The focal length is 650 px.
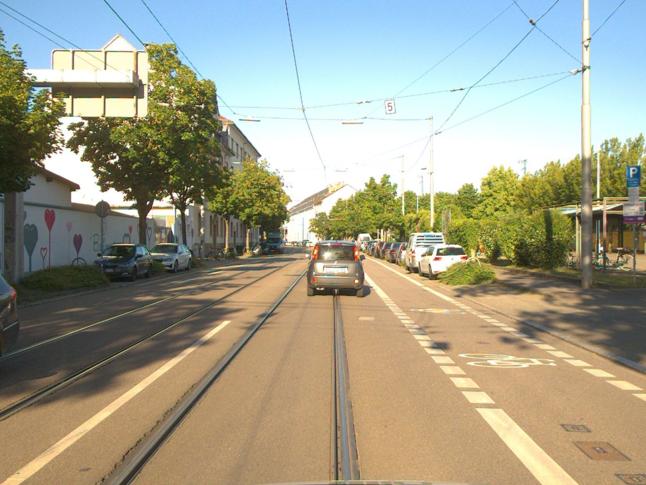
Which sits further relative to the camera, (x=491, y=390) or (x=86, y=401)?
(x=491, y=390)

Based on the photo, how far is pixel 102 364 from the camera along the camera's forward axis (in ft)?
28.3

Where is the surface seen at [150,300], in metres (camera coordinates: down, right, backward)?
(1.47, -4.60, -17.59)

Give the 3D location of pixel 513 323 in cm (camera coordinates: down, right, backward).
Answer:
(156, 384, -1302)

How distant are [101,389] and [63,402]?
60 centimetres

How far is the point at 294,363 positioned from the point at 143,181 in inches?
970

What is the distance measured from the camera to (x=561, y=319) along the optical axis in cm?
1326

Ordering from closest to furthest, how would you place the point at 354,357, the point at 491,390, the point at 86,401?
the point at 86,401
the point at 491,390
the point at 354,357

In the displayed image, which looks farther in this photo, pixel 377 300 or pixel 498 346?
pixel 377 300

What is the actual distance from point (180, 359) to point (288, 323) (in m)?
3.82

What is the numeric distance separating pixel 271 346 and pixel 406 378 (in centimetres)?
279

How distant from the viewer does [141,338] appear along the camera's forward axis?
1065 cm

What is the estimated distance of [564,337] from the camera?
11198mm

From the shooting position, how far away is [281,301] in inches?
662

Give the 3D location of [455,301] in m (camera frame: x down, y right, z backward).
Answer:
(1.53, 3.61, -17.66)

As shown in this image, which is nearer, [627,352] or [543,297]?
[627,352]

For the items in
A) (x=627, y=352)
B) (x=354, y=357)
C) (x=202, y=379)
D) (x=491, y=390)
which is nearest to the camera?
(x=491, y=390)

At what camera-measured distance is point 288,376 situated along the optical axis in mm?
7426

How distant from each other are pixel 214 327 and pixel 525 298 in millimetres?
9609

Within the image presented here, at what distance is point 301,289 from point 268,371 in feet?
42.7

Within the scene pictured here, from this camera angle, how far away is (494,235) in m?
33.7

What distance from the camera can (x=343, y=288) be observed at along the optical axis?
1819 cm

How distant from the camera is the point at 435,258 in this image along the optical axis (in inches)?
1105
